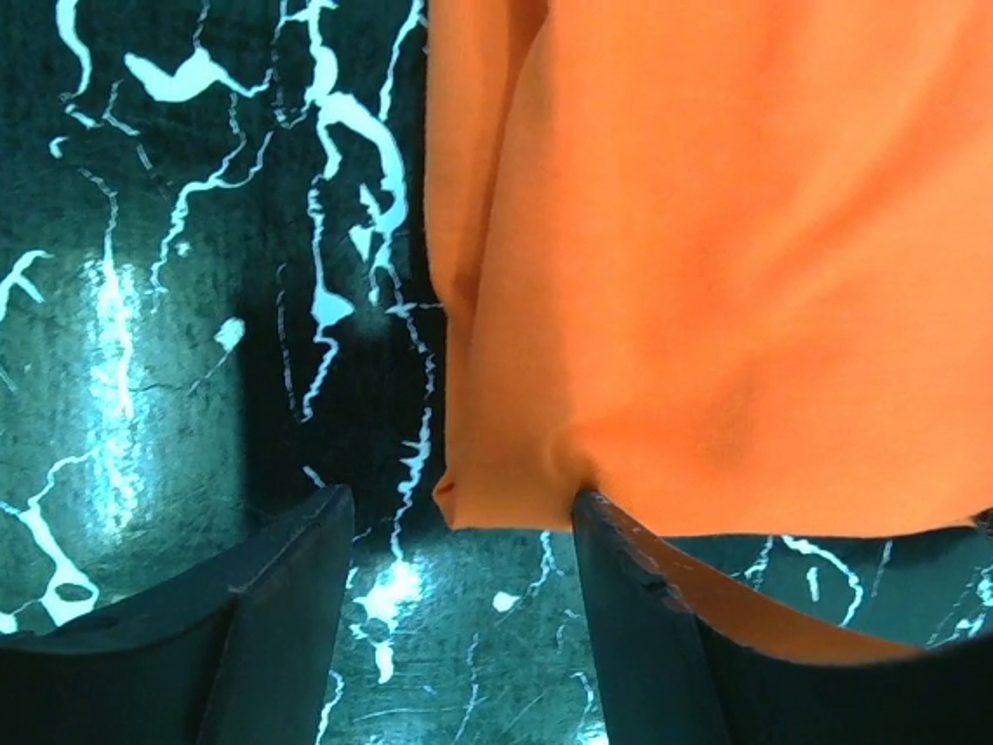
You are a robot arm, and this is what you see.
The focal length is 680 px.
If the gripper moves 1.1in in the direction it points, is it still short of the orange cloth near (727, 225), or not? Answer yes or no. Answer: Yes
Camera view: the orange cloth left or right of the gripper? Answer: Right
